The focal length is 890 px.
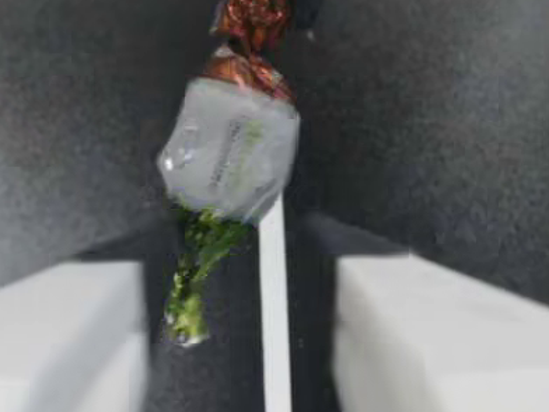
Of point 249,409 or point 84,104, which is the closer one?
point 249,409

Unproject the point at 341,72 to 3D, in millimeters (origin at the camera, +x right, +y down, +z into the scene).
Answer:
(26, -53, 361)

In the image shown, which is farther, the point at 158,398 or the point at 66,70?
the point at 66,70

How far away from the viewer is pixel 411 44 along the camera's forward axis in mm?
365

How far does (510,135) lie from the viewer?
0.351 metres

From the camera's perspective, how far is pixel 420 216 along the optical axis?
1.119ft

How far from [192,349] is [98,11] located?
0.484ft

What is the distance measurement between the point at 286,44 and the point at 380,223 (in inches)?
3.31

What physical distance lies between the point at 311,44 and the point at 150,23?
6.7 cm

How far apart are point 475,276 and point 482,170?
4.2 centimetres

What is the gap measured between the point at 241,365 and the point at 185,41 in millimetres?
134

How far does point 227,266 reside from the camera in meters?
0.335

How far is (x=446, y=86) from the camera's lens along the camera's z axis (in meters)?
0.358

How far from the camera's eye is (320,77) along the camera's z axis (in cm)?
36.0

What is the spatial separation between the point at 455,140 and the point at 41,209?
0.534ft

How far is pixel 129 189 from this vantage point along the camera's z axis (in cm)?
34.5

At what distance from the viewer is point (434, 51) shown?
0.363 m

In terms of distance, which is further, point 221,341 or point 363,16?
point 363,16

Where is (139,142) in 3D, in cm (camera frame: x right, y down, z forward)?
(-5.3, -2.5, 35.2)

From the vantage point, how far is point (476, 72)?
1.182 feet

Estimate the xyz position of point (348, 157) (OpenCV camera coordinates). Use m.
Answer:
(0.028, -0.019, 0.349)
